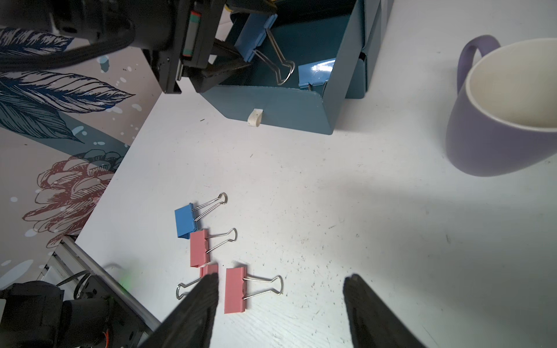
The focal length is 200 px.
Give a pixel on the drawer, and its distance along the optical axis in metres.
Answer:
(286, 112), 0.223 metres

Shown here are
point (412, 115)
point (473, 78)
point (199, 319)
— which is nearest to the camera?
point (199, 319)

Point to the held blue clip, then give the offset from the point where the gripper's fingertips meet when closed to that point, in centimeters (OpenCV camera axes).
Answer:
[254,37], offset (-2.6, -18.4, 11.1)

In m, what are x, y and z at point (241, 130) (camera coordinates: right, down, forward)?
(-0.078, -0.080, 0.403)

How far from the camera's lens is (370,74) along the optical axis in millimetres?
301

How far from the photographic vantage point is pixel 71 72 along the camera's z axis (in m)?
0.488

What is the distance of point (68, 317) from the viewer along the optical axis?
0.931 ft

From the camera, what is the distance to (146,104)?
63.6 cm

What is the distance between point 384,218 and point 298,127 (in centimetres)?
14.9

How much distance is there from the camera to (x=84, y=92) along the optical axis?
514 mm

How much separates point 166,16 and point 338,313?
0.311 m

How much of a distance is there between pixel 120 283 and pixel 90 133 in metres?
0.399

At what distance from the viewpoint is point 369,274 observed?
225 mm

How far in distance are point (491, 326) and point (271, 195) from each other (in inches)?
10.38

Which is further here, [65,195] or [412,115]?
[65,195]

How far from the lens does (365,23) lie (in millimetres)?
229

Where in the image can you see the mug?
(488, 145)

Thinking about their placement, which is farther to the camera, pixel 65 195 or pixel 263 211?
pixel 65 195

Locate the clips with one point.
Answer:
[234,291]

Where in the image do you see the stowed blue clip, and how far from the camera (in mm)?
(314,72), 253 mm

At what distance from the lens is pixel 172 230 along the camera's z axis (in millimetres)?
372

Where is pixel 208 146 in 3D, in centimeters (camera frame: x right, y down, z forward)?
(-15.3, -5.1, 42.4)
